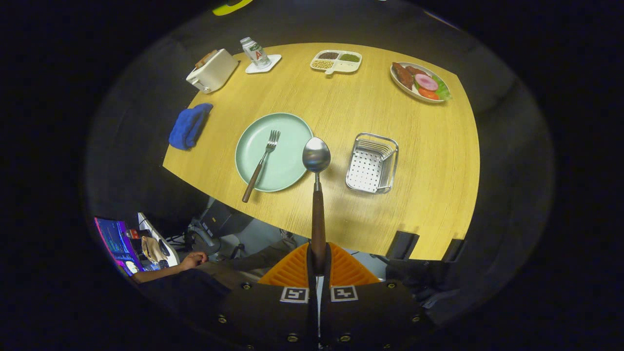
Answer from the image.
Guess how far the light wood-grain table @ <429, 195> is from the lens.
It's about 28.8 cm away.
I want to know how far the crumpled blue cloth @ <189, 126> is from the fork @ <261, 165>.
Roughly 34.8 cm in a straight line.
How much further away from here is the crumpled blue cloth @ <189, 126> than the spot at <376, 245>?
The gap is 7.8 cm.
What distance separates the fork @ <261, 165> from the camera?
Its depth is about 35.3 cm.
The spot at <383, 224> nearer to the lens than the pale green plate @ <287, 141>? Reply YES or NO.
YES.
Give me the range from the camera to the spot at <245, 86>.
That's 44.0 cm.
